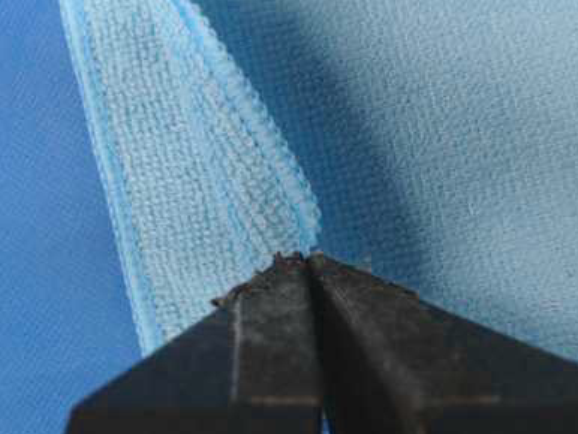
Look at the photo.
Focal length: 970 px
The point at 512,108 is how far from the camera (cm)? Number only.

19

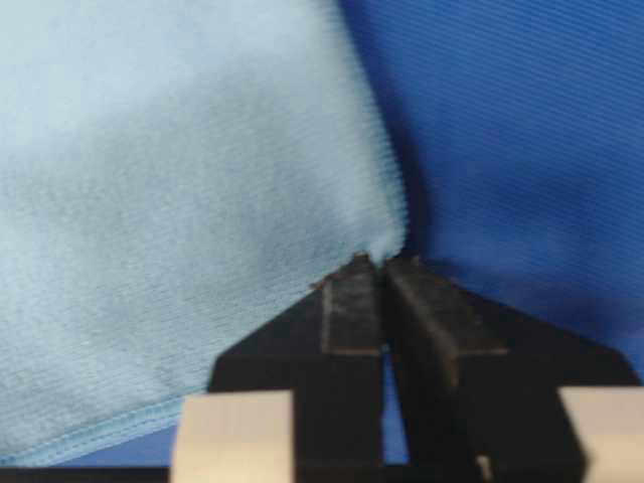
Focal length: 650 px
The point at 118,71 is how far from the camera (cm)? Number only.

15

